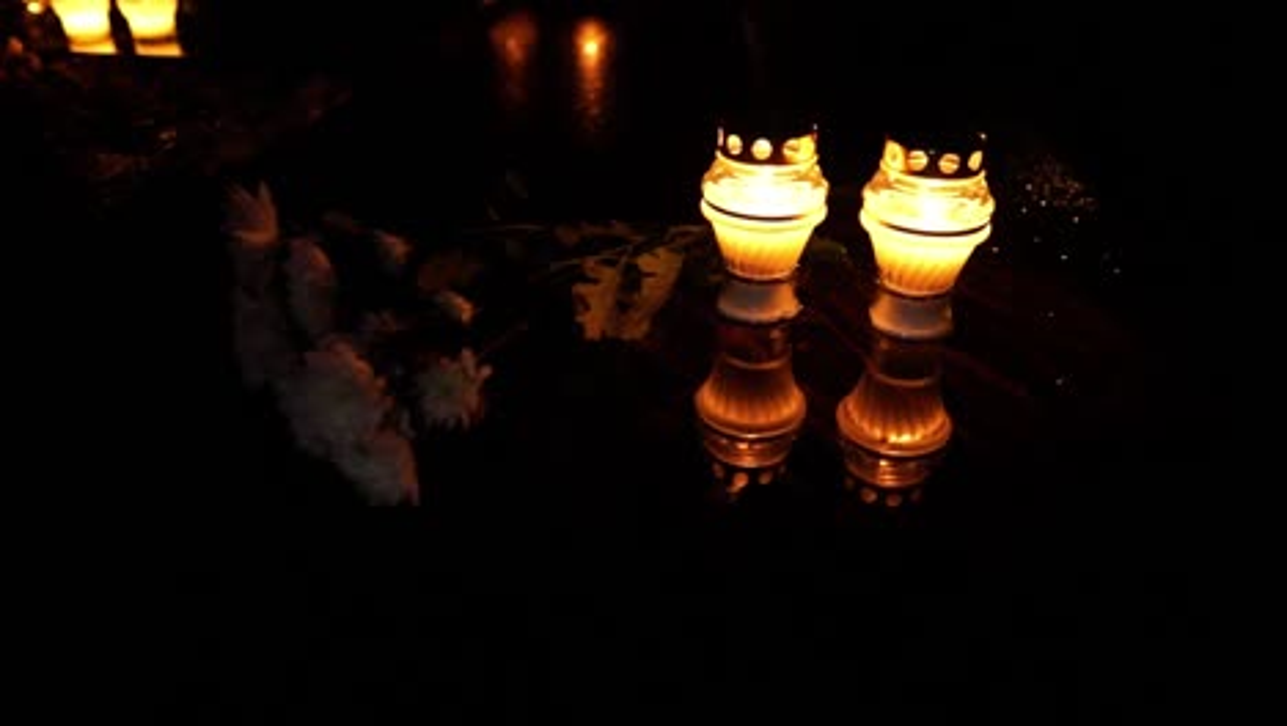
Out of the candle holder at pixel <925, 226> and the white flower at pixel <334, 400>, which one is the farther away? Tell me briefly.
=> The candle holder is deeper.
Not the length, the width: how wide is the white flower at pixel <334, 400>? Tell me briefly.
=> 74 mm
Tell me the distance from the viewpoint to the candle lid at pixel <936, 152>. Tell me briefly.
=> The candle lid at pixel <936, 152> sits about 841 mm away.
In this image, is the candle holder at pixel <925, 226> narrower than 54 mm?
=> nope
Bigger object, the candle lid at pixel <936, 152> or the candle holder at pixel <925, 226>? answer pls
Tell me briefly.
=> The candle holder wins.
